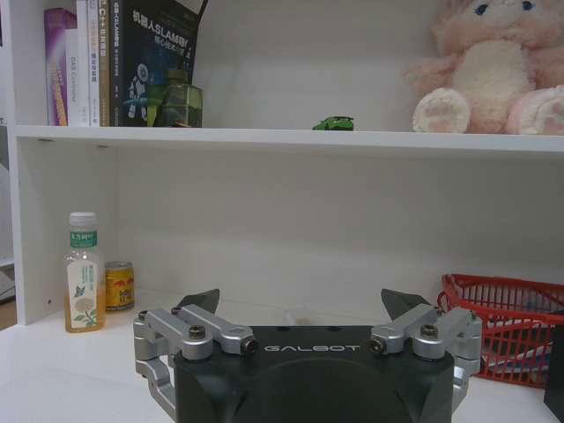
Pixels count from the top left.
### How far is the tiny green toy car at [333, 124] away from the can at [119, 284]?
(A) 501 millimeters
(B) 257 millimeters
(A)

